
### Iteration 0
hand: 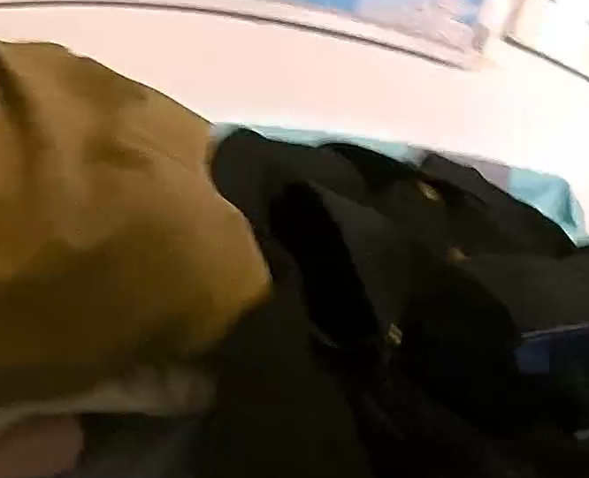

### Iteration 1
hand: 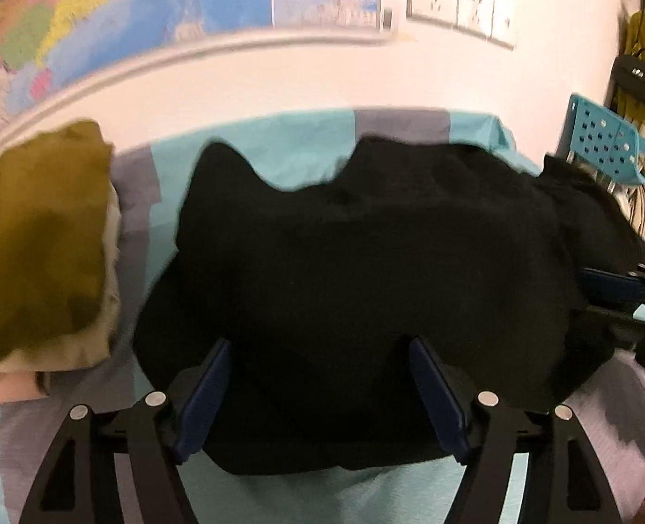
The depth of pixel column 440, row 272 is 13.0 cm.
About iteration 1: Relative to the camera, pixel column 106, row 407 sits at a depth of 12.8 cm.
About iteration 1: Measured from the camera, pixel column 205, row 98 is 27.4 cm away.
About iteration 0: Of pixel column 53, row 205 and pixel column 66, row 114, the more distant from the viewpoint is pixel column 66, row 114.
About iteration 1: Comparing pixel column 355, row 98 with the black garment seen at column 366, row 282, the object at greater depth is pixel column 355, row 98.
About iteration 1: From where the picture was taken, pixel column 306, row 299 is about 11.8 cm away.
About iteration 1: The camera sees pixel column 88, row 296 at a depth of 11.8 cm.
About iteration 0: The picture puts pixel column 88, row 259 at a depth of 15.6 cm.
